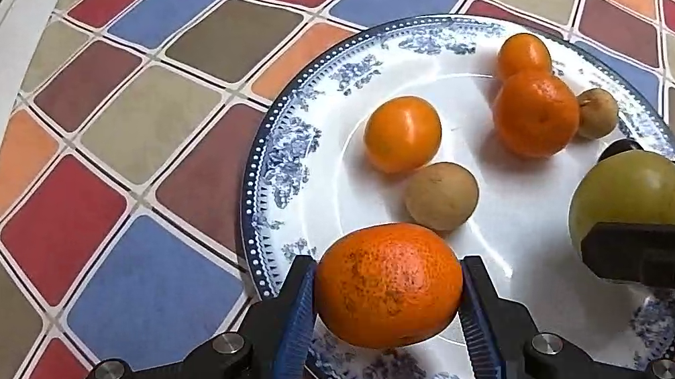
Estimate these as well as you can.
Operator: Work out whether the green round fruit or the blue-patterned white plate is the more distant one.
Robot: the blue-patterned white plate
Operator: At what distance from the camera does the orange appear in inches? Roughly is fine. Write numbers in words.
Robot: four inches
